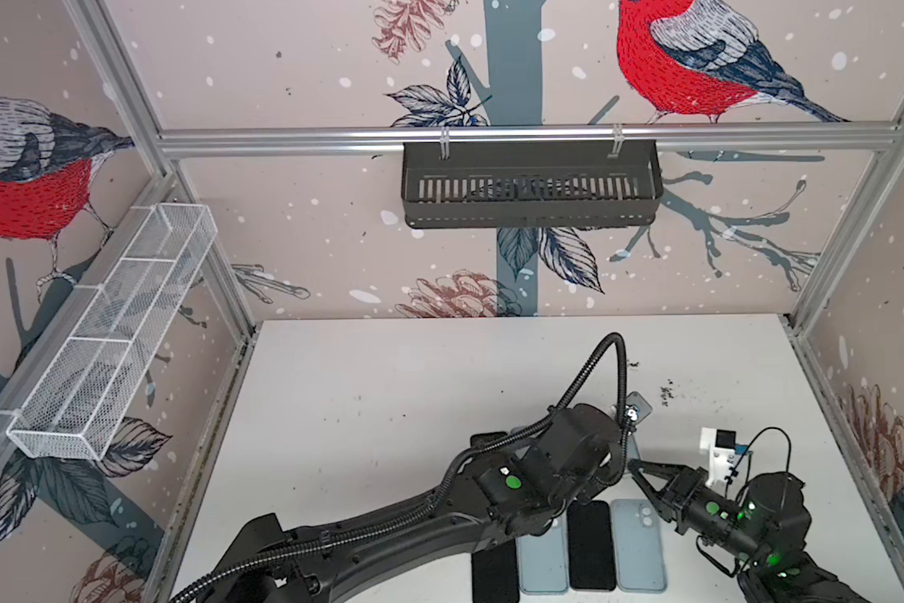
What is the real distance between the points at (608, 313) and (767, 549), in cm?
69.7
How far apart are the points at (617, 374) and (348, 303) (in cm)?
77.8
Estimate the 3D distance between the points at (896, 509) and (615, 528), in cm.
49.7
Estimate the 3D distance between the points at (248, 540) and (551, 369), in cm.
78.6
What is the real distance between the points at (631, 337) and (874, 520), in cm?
53.6
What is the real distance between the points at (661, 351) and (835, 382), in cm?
35.0
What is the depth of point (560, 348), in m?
1.218
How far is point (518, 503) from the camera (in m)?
0.550
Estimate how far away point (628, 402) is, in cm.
67.0
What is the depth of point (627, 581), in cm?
87.9
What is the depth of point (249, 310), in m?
1.272
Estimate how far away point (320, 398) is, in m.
1.129
